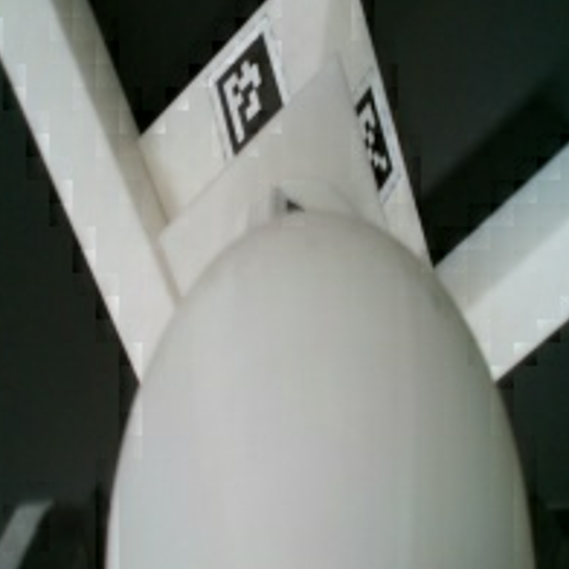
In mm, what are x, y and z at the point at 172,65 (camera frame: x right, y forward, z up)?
(-43, 177, 47)

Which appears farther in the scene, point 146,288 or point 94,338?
point 94,338

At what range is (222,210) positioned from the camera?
125 millimetres

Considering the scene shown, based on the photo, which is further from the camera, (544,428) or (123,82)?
(544,428)

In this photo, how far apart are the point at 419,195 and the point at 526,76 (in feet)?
0.156

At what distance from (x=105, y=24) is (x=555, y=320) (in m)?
0.177

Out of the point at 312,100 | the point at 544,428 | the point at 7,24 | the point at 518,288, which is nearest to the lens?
the point at 312,100

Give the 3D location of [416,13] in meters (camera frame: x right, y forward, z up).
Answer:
(0.050, 0.175, 0.058)

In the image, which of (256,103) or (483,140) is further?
(483,140)

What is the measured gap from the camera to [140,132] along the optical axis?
18.1 cm

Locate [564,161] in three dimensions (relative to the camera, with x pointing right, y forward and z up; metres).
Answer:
(0.111, 0.181, 0.027)

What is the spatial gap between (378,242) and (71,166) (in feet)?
0.409

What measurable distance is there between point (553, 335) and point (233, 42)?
15.4cm

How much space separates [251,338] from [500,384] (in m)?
0.183

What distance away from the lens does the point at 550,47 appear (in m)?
0.179

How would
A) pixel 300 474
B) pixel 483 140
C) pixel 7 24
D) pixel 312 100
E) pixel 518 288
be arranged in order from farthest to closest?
pixel 483 140 → pixel 518 288 → pixel 7 24 → pixel 312 100 → pixel 300 474

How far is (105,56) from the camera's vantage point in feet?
0.563

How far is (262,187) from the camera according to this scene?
0.124 m

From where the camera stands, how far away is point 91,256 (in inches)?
6.25

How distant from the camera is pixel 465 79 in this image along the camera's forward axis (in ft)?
0.591

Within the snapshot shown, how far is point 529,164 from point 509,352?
0.160ft

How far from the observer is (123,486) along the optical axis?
6.2 cm

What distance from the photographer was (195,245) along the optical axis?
12.6 centimetres
